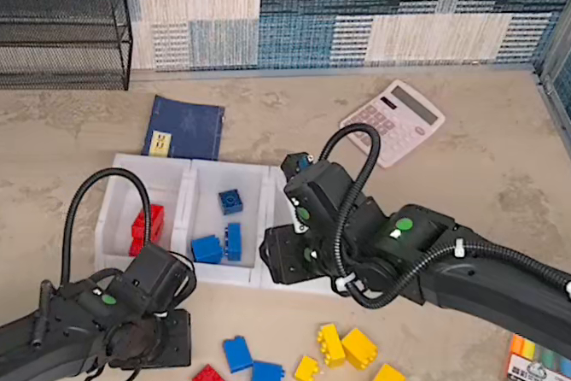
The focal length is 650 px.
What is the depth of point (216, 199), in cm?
103.6
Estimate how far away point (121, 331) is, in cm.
63.3
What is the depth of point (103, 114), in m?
1.17
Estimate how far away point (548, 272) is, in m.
0.52
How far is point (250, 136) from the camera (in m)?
1.14
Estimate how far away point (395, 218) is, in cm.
61.9
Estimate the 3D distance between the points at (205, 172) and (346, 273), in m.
0.42
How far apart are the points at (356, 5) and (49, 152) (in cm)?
60.4
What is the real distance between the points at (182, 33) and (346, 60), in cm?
32.4
